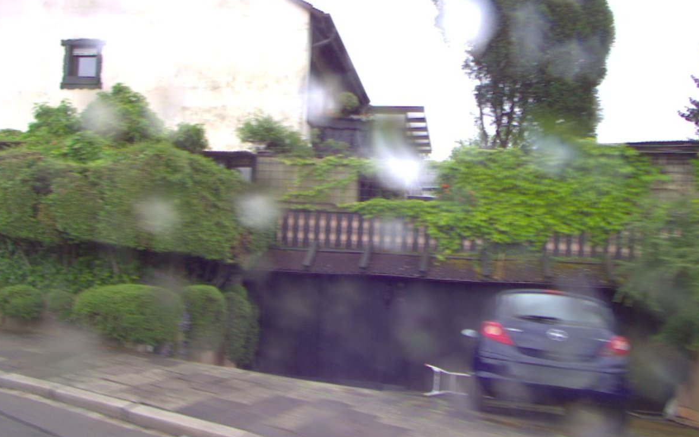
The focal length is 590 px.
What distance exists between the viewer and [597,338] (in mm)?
5907

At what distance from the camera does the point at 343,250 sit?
1122 centimetres

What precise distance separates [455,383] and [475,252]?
2.37 metres

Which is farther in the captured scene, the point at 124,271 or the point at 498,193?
the point at 498,193

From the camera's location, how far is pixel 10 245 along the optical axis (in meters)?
9.82

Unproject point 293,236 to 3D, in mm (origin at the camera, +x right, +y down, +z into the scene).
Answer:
(-1085, 356, 11539)

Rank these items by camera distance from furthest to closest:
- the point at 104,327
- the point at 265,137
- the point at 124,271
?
the point at 265,137
the point at 124,271
the point at 104,327

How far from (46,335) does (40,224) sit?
1.51 m

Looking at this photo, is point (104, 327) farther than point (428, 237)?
No

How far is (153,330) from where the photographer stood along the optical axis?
7.73m

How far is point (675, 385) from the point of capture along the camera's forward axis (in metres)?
9.34

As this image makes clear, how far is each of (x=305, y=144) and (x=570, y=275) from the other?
20.1 ft

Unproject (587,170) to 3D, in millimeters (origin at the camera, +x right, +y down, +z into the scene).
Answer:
(4259, -803, 10579)

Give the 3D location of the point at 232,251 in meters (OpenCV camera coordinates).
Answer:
(-2.33, 0.64, 11.72)

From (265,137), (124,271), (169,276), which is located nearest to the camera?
(124,271)

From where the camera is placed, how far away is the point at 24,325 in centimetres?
843

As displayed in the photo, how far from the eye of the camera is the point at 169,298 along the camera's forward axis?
7952 mm

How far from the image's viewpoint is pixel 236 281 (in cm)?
1177

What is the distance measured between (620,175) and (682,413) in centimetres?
408

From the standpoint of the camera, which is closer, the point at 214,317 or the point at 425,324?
the point at 214,317

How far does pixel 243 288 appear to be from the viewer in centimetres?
1174

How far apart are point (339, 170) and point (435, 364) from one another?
159 inches

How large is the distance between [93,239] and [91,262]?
87cm
